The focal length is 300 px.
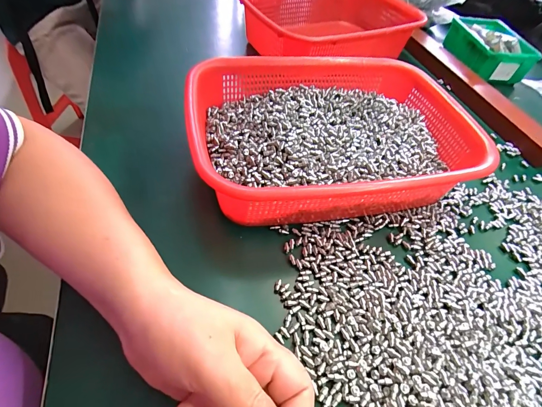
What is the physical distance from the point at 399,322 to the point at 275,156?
180mm

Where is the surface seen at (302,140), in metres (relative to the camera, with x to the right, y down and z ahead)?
(0.032, -0.065, 0.310)

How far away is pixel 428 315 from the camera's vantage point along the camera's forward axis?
0.249 metres

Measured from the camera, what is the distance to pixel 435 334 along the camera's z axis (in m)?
0.236

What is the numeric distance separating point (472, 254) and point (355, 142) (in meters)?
0.158

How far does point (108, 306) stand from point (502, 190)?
42.0 centimetres

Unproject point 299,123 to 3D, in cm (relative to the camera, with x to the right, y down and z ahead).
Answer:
(3.1, -8.7, 32.6)

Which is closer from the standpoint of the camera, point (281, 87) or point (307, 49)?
point (281, 87)

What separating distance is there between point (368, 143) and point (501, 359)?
0.218 metres

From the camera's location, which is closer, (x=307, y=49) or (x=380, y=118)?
(x=380, y=118)

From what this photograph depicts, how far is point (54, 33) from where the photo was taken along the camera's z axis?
0.795 metres

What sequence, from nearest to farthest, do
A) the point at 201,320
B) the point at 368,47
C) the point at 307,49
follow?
the point at 201,320 → the point at 307,49 → the point at 368,47

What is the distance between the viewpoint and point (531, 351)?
0.240m

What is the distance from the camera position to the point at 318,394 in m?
0.206

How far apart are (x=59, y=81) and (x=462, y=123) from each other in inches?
37.91

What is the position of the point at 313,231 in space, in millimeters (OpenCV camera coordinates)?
(41, 27, 290)

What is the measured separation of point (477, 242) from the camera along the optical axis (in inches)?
12.04

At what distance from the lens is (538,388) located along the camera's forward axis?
0.223m

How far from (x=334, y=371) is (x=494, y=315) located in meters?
0.151

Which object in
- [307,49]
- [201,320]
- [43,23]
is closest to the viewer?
[201,320]

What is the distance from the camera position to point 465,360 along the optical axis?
223mm

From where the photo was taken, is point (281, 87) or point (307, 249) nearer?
point (307, 249)

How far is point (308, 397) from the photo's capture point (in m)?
0.168
